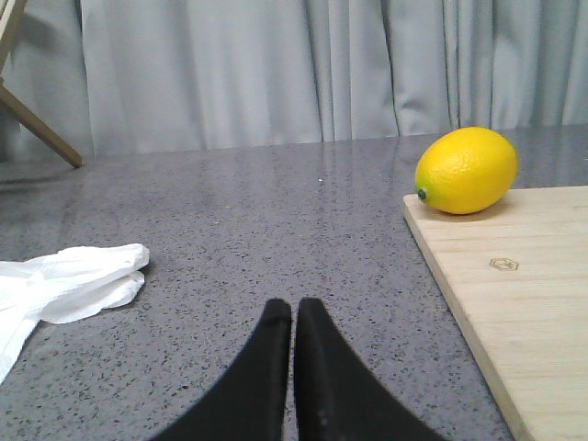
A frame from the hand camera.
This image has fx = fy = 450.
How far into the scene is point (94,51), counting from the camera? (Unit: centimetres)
Roughly 68.7 centimetres.
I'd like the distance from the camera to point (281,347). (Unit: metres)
Roughly 0.087 metres.
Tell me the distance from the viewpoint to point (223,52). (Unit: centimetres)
Roughly 72.1 centimetres.
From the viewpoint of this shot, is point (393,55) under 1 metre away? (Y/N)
Y.
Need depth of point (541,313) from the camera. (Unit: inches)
Roughly 9.7 inches.
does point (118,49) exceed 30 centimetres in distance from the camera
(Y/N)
Y.
